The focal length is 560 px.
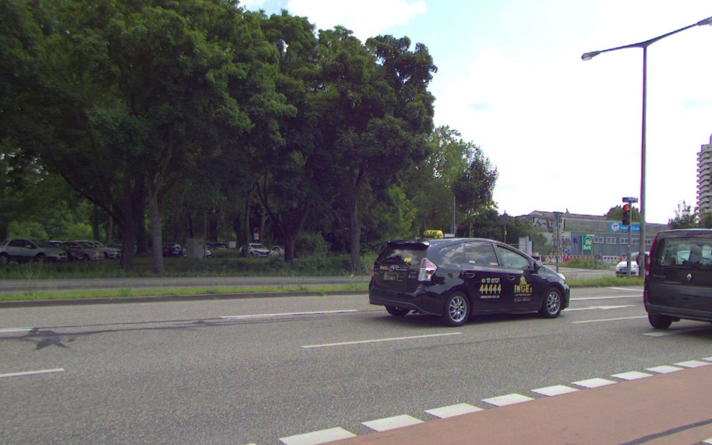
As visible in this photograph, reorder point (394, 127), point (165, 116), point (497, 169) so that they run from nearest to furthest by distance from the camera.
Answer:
point (165, 116) < point (394, 127) < point (497, 169)

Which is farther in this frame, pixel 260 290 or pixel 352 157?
pixel 352 157

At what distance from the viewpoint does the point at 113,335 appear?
7.88 m

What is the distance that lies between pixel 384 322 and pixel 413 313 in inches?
54.2

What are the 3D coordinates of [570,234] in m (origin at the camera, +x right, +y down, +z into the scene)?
(23.56, 1.31, 62.99)

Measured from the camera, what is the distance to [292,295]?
13.6m

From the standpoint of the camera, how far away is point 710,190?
56062 mm

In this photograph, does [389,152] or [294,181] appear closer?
[389,152]

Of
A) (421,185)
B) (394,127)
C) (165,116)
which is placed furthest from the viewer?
(421,185)

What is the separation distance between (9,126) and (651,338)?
2202 centimetres

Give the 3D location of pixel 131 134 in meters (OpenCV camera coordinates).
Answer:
(-8.29, -3.12, 20.47)

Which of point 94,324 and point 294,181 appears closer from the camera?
point 94,324

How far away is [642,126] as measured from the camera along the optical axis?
960 inches

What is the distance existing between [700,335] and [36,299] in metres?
12.2

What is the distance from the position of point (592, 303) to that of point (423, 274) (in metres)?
5.87

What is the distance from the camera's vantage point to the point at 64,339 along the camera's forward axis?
24.4 feet

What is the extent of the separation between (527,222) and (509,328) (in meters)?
69.3

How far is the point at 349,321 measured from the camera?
383 inches

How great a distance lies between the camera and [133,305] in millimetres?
11022

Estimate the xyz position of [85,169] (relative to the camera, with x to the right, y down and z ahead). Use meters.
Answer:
(-15.39, -2.88, 31.44)

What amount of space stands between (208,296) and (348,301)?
11.1ft

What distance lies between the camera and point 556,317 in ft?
36.0

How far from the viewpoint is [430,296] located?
9.83 m
